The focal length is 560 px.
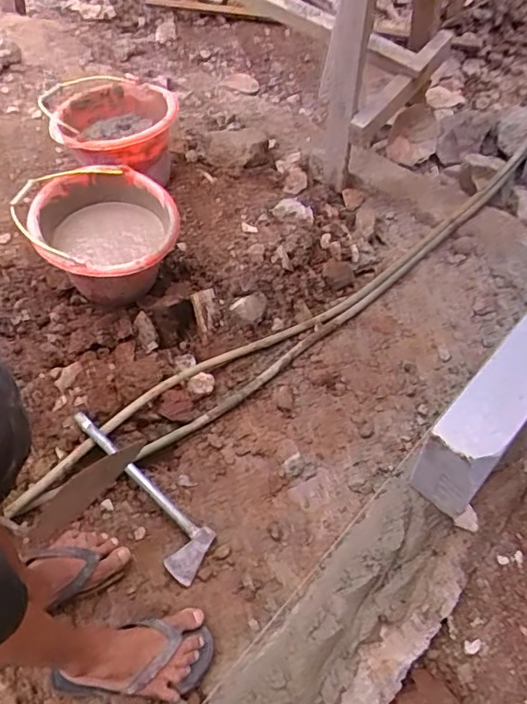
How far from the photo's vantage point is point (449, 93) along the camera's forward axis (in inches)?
65.62

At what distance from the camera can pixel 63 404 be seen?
1.051m

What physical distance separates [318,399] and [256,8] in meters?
1.384

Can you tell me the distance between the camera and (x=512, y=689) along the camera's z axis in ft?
2.832

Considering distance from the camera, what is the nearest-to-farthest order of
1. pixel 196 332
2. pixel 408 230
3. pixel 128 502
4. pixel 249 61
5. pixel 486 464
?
pixel 486 464 → pixel 128 502 → pixel 196 332 → pixel 408 230 → pixel 249 61

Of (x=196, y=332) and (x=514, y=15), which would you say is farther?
(x=514, y=15)

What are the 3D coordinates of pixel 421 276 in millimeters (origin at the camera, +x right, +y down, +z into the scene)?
(369, -176, 1312)

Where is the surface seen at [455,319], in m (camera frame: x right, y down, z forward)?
(0.412, -0.069, 1.208)

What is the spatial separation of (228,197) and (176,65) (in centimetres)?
74.1

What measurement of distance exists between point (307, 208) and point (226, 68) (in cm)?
74.9

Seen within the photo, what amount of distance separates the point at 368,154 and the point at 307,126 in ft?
0.716

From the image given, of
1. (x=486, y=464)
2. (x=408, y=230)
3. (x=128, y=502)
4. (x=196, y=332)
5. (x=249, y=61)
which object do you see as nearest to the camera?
(x=486, y=464)

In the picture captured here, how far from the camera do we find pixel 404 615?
2.890 ft

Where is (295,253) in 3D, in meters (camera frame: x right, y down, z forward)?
(0.072, -0.221, 1.263)

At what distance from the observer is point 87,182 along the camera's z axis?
46.64 inches

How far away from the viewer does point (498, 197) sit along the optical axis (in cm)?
141.8

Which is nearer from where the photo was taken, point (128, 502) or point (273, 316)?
point (128, 502)

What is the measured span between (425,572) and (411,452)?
0.673ft

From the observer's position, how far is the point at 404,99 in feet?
4.999

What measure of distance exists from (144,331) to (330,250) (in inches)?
18.50

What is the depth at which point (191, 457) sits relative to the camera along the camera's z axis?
1.051 meters

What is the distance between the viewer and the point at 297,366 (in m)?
1.163

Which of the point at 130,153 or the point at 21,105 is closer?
the point at 130,153
